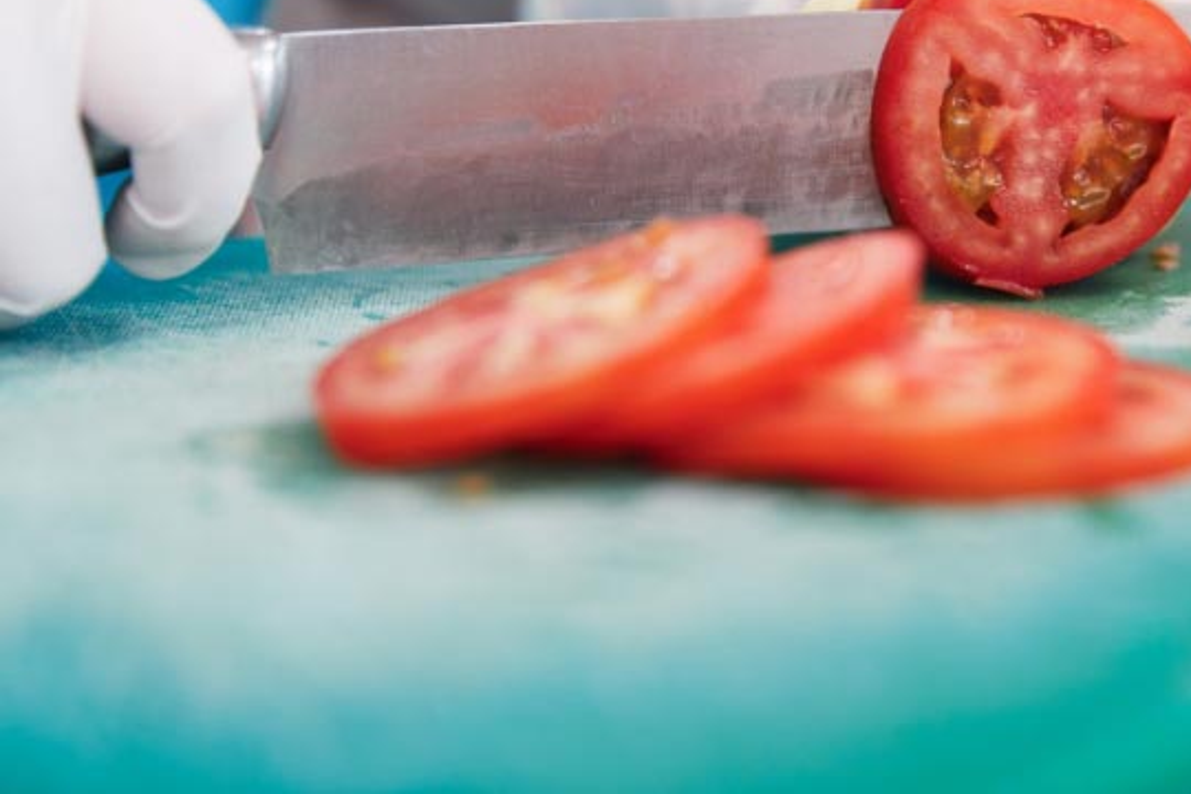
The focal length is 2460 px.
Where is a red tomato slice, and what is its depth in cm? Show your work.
Pixel: (923, 398)
Edge pixels: (671, 464), (1112, 349)
Size in the image = √((1112 − 671)² + (464 − 349)²) = 456 px
Physical size ≈ 6.4 cm
Depth = focal length × physical size ÷ size in the image = 2460 × 6.4 ÷ 456 = 34.5 cm
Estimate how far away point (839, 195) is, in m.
0.453
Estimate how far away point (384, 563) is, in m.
0.331
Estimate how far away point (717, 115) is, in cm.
45.1
